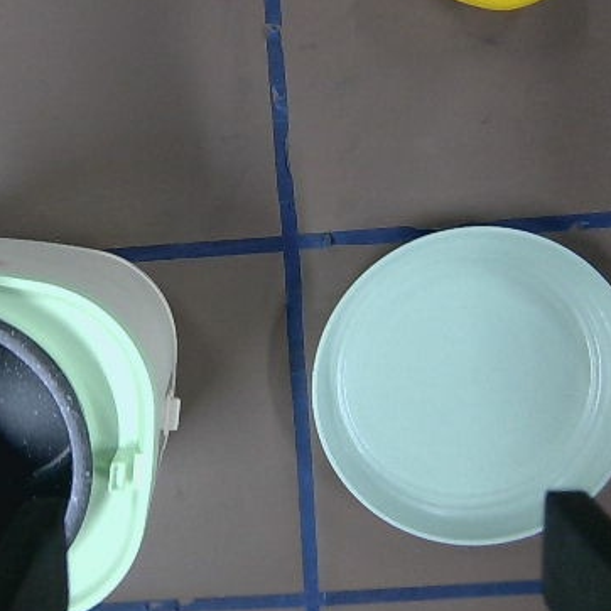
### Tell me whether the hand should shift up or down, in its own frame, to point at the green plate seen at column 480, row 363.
down

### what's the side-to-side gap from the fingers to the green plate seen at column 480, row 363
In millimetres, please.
138 right

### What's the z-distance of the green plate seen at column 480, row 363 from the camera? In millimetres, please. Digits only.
494

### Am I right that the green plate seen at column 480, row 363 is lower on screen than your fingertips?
no

